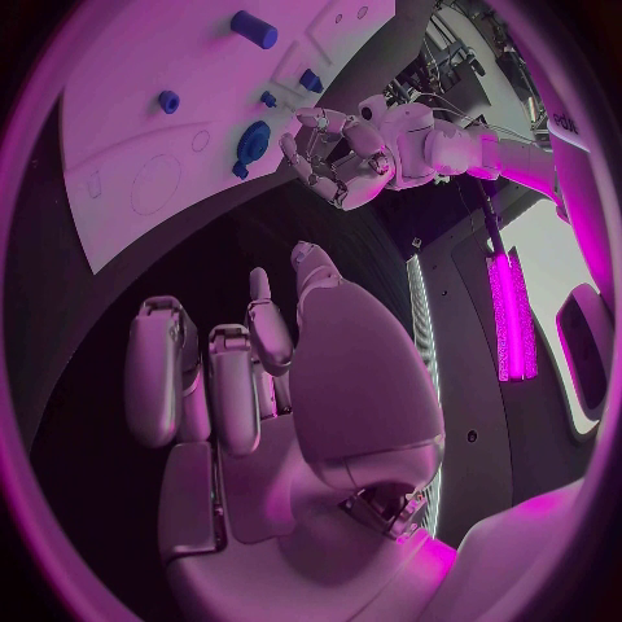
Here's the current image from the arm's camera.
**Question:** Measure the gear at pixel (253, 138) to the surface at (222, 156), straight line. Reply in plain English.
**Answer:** roughly 1.8 in

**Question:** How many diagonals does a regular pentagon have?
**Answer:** A regular pentagon has five diagonals.

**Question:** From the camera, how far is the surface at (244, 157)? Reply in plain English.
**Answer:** That's 7.8 in.

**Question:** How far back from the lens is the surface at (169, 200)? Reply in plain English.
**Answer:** Estimated at 5.9 in.

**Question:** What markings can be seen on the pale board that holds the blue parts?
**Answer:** The board has thin outlines on it, including circles.

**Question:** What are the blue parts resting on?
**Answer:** The blue parts are on a pale, flat board.

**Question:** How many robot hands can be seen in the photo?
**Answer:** Two robot hands.

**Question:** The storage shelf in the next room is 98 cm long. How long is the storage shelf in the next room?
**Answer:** The storage shelf is 98 cm long.

